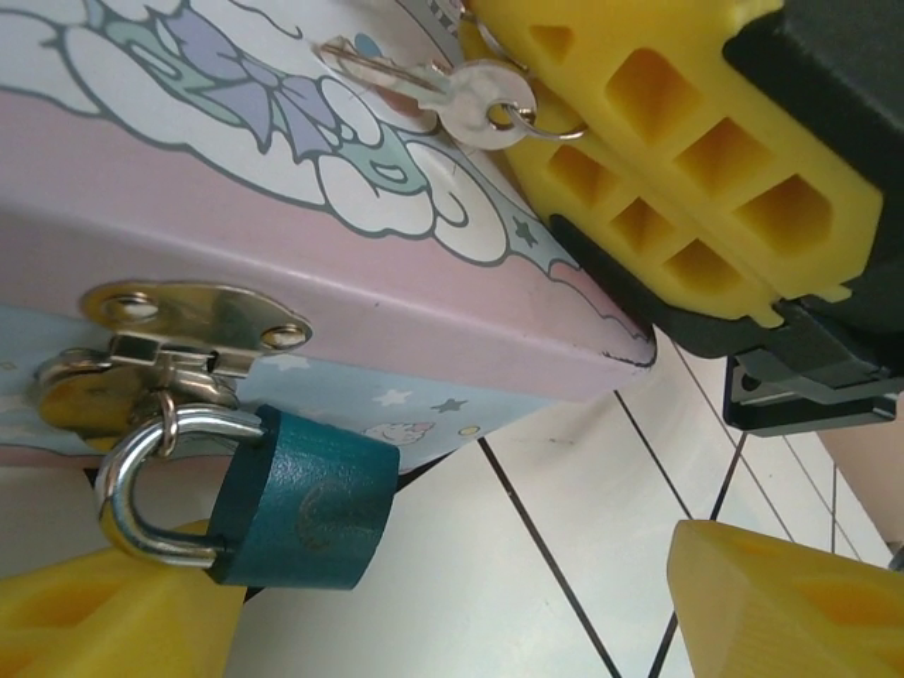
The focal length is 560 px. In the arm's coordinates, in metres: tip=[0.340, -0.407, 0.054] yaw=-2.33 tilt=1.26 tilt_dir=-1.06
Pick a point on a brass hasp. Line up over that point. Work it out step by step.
Brass hasp: pixel (184, 318)
Where the gripper would land: (318, 596)
Gap right in the image ≈ -0.055 m
Gap up in the image ≈ 0.009 m
Image right, in the arm's axes = (cos(yaw), sin(yaw)) = (cos(-2.33), sin(-2.33)) = (-0.688, -0.725)
Image up, in the arm's axes = (-sin(yaw), cos(yaw)) = (0.725, -0.688)
Move = gap right × image right + gap up × image up = -0.055 × (-0.688, -0.725) + 0.009 × (0.725, -0.688) = (0.044, 0.034) m
Target = tip + move = (0.340, -0.407) + (0.044, 0.034) = (0.384, -0.373) m
Length of the move = √(0.044² + 0.034²) = 0.056 m
Lined up before moving (within 0.02 m)? 0.056 ≥ 0.02, so no
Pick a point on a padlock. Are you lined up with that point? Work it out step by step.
Padlock: pixel (304, 495)
Where the gripper would land: (318, 596)
Gap right in the image ≈ -0.028 m
Gap up in the image ≈ 0.001 m
Image right, in the arm's axes = (cos(yaw), sin(yaw)) = (cos(-2.33), sin(-2.33)) = (-0.688, -0.725)
Image up, in the arm's axes = (-sin(yaw), cos(yaw)) = (0.725, -0.688)
Move = gap right × image right + gap up × image up = -0.028 × (-0.688, -0.725) + 0.001 × (0.725, -0.688) = (0.020, 0.020) m
Target = tip + move = (0.340, -0.407) + (0.020, 0.020) = (0.360, -0.387) m
Length of the move = √(0.020² + 0.020²) = 0.028 m
Lined up (within 0.02 m)? 0.028 ≥ 0.02, so no
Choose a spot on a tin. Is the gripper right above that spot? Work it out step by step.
Tin: pixel (353, 304)
Where the gripper would land: (318, 596)
Gap right in the image ≈ -0.040 m (as if seen from straight overhead; perspective puts the point's pixel right of the landing spot)
Gap up in the image ≈ 0.013 m
Image right, in the arm's axes = (cos(yaw), sin(yaw)) = (cos(-2.33), sin(-2.33)) = (-0.688, -0.725)
Image up, in the arm's axes = (-sin(yaw), cos(yaw)) = (0.725, -0.688)
Move = gap right × image right + gap up × image up = -0.040 × (-0.688, -0.725) + 0.013 × (0.725, -0.688) = (0.037, 0.020) m
Target = tip + move = (0.340, -0.407) + (0.037, 0.020) = (0.377, -0.387) m
Length of the move = √(0.037² + 0.020²) = 0.042 m
Lined up (within 0.02 m)? 0.042 ≥ 0.02, so no
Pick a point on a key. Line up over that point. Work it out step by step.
Key: pixel (424, 88)
Where the gripper would land: (318, 596)
Gap right in the image ≈ -0.041 m (as if seen from straight overhead; perspective puts the point's pixel right of the landing spot)
Gap up in the image ≈ 0.046 m
Image right, in the arm's axes = (cos(yaw), sin(yaw)) = (cos(-2.33), sin(-2.33)) = (-0.688, -0.725)
Image up, in the arm's axes = (-sin(yaw), cos(yaw)) = (0.725, -0.688)
Move = gap right × image right + gap up × image up = -0.041 × (-0.688, -0.725) + 0.046 × (0.725, -0.688) = (0.062, -0.002) m
Target = tip + move = (0.340, -0.407) + (0.062, -0.002) = (0.402, -0.409) m
Length of the move = √(0.062² + (-0.002)²) = 0.062 m
Lined up before moving (within 0.02 m)? 0.062 ≥ 0.02, so no
